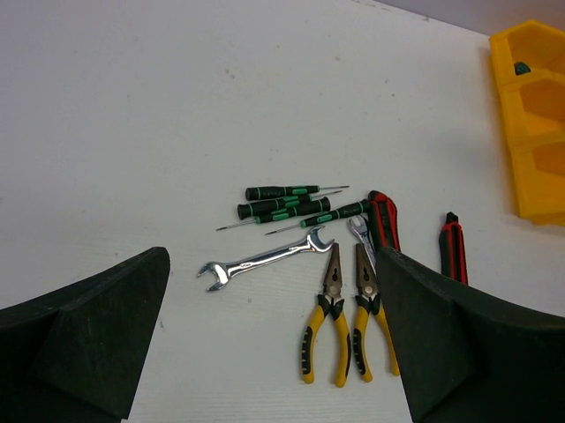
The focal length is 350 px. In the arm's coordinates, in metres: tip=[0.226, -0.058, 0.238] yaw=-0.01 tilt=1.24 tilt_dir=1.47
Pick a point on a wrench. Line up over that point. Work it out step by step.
Wrench: pixel (311, 244)
Going straight down, the gripper lands at: (223, 306)
Error right in the picture ≈ 0.103 m
Error up in the picture ≈ 0.077 m
Picture right, in the arm's axes = (cos(yaw), sin(yaw)) = (cos(-0.01), sin(-0.01)) = (1.000, -0.010)
Picture up, in the arm's axes = (-sin(yaw), cos(yaw)) = (0.010, 1.000)
Move = error right · picture right + error up · picture up = 0.103 · (1.000, -0.010) + 0.077 · (0.010, 1.000) = (0.104, 0.076) m
Target = tip + move = (0.226, -0.058) + (0.104, 0.076) = (0.330, 0.018) m
Distance to move = √(0.104² + 0.076²) = 0.129 m
Lined up before the move (within 0.02 m)? 0.129 ≥ 0.02, so no
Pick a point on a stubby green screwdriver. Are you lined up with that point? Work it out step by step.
Stubby green screwdriver: pixel (359, 207)
Going straight down, the gripper lands at: (223, 306)
Error right in the picture ≈ 0.169 m
Error up in the picture ≈ 0.129 m
Picture right, in the arm's axes = (cos(yaw), sin(yaw)) = (cos(-0.01), sin(-0.01)) = (1.000, -0.010)
Picture up, in the arm's axes = (-sin(yaw), cos(yaw)) = (0.010, 1.000)
Move = error right · picture right + error up · picture up = 0.169 · (1.000, -0.010) + 0.129 · (0.010, 1.000) = (0.170, 0.127) m
Target = tip + move = (0.226, -0.058) + (0.170, 0.127) = (0.396, 0.069) m
Distance to move = √(0.170² + 0.127²) = 0.212 m
Lined up (within 0.02 m)? 0.212 ≥ 0.02, so no
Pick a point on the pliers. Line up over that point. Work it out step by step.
Pliers: pixel (330, 301)
Going straight down, the gripper lands at: (223, 306)
Error right in the picture ≈ 0.123 m
Error up in the picture ≈ 0.007 m
Picture right, in the arm's axes = (cos(yaw), sin(yaw)) = (cos(-0.01), sin(-0.01)) = (1.000, -0.010)
Picture up, in the arm's axes = (-sin(yaw), cos(yaw)) = (0.010, 1.000)
Move = error right · picture right + error up · picture up = 0.123 · (1.000, -0.010) + 0.007 · (0.010, 1.000) = (0.123, 0.006) m
Target = tip + move = (0.226, -0.058) + (0.123, 0.006) = (0.349, -0.052) m
Distance to move = √(0.123² + 0.006²) = 0.123 m
Lined up before the move (within 0.02 m)? 0.123 ≥ 0.02, so no
